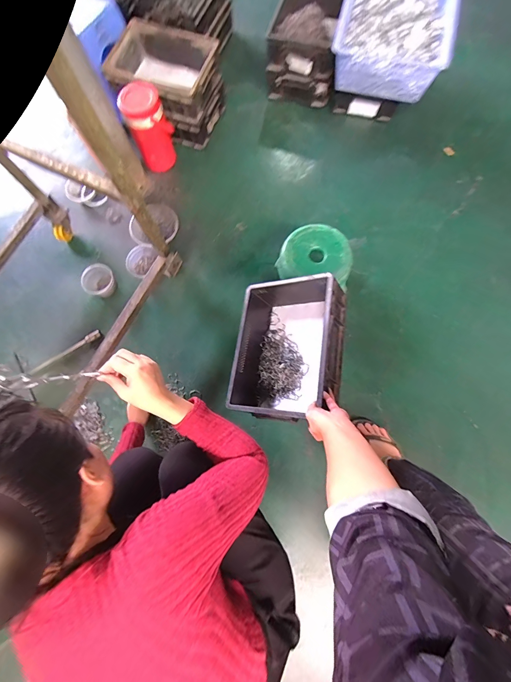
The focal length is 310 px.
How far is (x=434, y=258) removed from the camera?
3.785 feet

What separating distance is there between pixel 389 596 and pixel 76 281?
4.139ft

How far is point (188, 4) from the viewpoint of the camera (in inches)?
45.90

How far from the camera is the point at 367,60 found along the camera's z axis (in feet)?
3.444

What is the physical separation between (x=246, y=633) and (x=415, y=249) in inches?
46.90

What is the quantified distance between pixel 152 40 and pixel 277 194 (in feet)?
2.315

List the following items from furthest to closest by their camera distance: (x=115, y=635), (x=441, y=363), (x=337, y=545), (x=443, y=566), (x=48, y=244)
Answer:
(x=48, y=244)
(x=441, y=363)
(x=115, y=635)
(x=337, y=545)
(x=443, y=566)

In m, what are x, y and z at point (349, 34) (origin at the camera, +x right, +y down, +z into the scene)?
(0.323, -1.058, 1.074)

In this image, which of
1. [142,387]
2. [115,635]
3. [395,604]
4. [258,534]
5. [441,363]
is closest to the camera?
[395,604]

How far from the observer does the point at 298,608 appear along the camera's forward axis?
2.732 feet

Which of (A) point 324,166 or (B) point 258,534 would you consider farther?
(A) point 324,166

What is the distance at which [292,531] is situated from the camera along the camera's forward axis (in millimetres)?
899

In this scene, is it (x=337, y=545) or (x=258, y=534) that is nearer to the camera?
(x=337, y=545)

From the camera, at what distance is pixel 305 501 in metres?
0.924

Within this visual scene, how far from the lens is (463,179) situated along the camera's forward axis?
121.0 cm

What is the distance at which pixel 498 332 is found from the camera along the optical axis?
1.089 m

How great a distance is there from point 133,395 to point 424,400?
902 millimetres

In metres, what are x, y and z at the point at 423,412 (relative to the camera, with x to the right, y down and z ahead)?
(0.533, 0.226, 0.988)

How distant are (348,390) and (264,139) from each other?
107.8 cm

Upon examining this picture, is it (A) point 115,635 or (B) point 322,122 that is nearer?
(A) point 115,635

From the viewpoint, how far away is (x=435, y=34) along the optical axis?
1084 millimetres

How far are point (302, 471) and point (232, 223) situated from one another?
89.7 cm

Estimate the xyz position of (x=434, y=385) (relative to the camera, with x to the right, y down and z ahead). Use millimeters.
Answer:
(591, 146, 1028)
